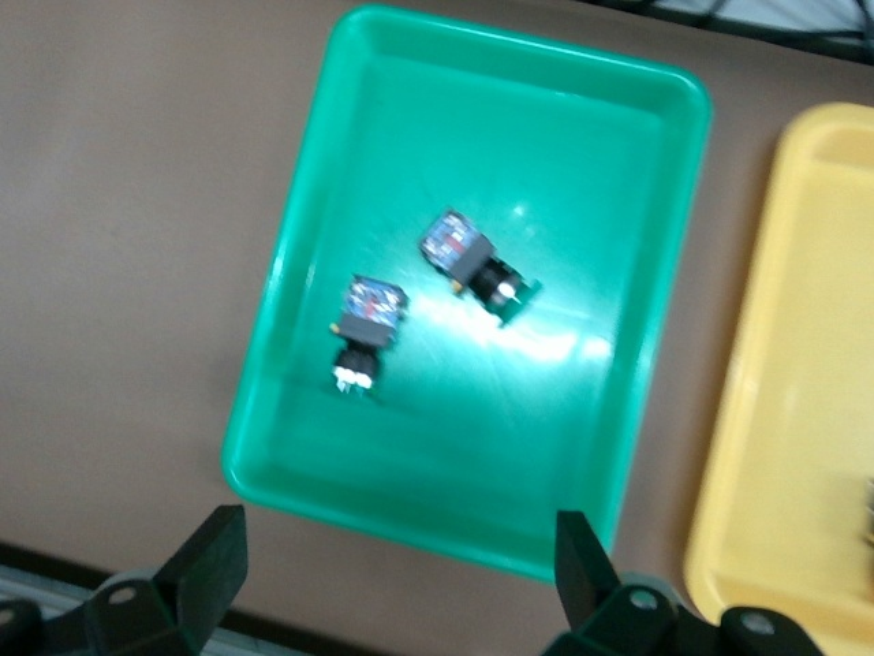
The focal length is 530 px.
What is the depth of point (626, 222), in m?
0.36
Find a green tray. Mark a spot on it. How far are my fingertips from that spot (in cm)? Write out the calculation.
Where the fingertips would meet: at (405, 523), depth ≈ 16.4 cm
Green tray: at (409, 123), depth ≈ 36.6 cm
Ahead = object depth − fingertip depth = 36.6 − 16.4 = 20.2 cm
Right of the fingertips ≈ -1.1 cm
Down from the fingertips ≈ -20.3 cm
Total distance = √(ahead² + right² + down²) = √(20.2² + (-1.1)² + (-20.3)²) = 28.7 cm
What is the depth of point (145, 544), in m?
0.36
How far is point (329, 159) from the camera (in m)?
0.36
